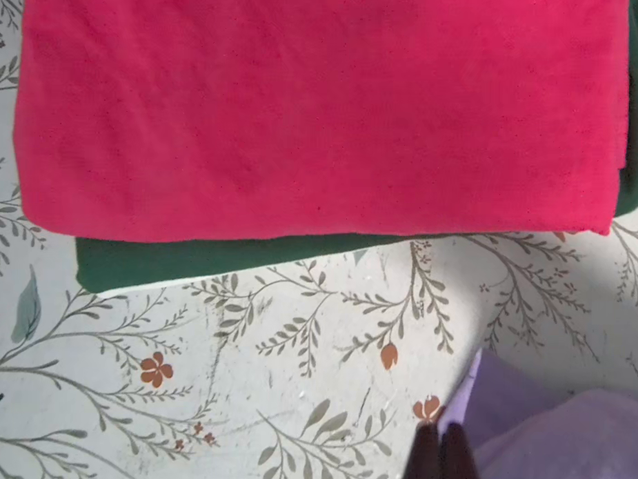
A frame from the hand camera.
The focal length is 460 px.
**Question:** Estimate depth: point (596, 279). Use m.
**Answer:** It's roughly 0.197 metres from the lens.

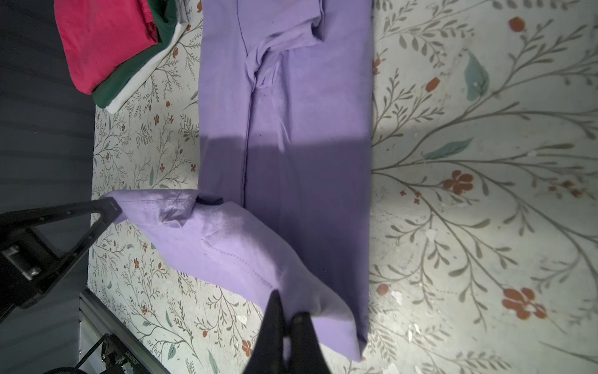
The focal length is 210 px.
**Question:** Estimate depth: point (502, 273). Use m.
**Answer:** It's roughly 0.133 metres from the lens.

